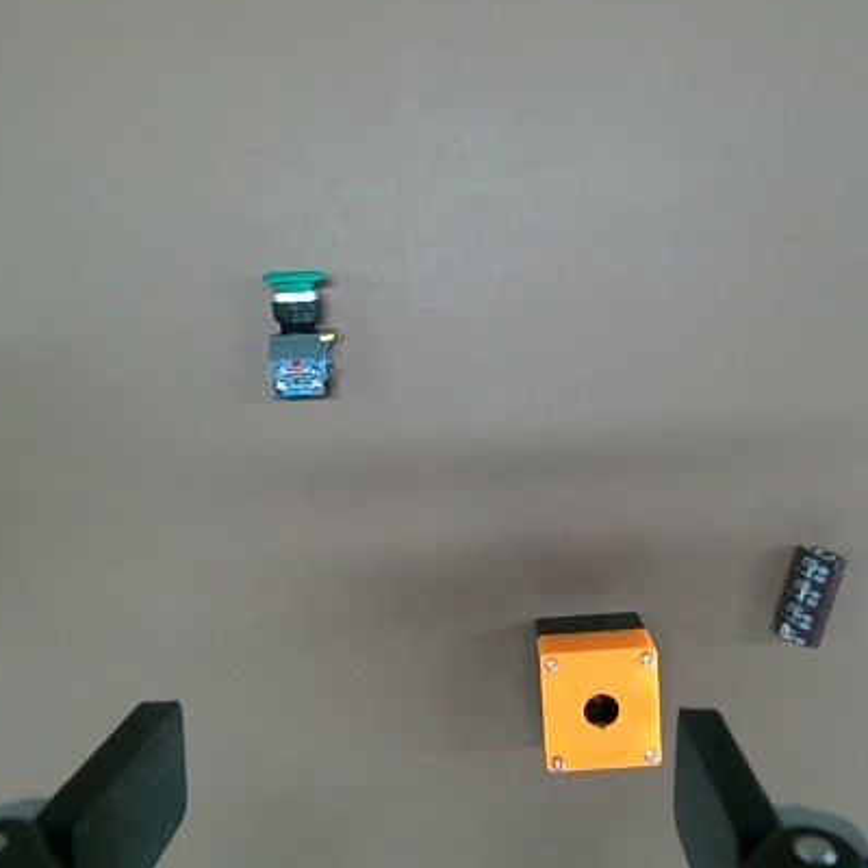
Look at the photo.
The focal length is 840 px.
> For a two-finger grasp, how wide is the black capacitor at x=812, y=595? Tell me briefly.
The black capacitor at x=812, y=595 measures 3.3 cm across.
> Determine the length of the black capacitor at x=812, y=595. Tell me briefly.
The overall length of the black capacitor at x=812, y=595 works out to 6.5 cm.
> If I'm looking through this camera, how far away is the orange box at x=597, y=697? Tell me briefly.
From the viewpoint of this photo, the orange box at x=597, y=697 is 53.1 cm away.
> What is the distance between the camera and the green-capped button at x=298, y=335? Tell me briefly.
Relative to the camera, the green-capped button at x=298, y=335 sits at a depth of 51.9 cm.
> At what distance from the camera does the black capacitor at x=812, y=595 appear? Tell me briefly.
Relative to the camera, the black capacitor at x=812, y=595 sits at a depth of 55.0 cm.
